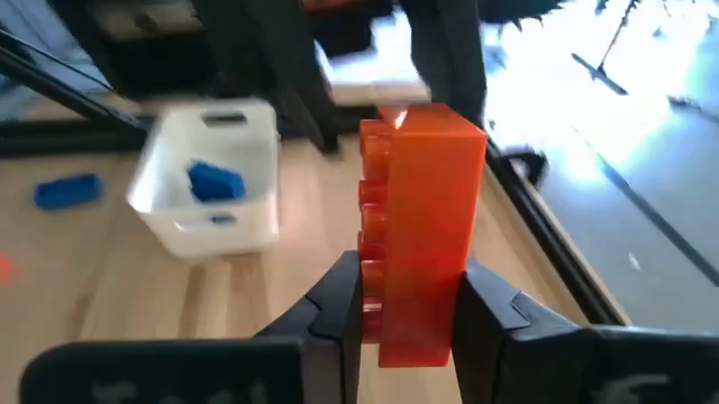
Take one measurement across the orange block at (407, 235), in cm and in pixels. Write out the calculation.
Real size ≈ 2.5 cm
Opposite edges: (362, 233), (470, 238)
Size in pixels = √((470 − 362)² + (238 − 233)²) = 108 px
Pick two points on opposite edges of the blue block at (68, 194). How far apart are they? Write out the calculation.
Real size ≈ 3.7 cm
Opposite edges: (64, 177), (71, 206)
Size in pixels = √((71 − 64)² + (206 − 177)²) = 30 px
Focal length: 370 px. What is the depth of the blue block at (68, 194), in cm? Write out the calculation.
Distance = focal length × real size ÷ size in pixels = 370 × 3.7 ÷ 30 = 45.6 cm
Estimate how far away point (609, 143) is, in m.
2.190
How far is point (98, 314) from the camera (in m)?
0.353
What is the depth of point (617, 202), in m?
1.797
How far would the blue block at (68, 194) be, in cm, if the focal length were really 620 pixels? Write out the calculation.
Distance = focal length × real size ÷ size in pixels = 620 × 3.7 ÷ 30 = 76.5 cm
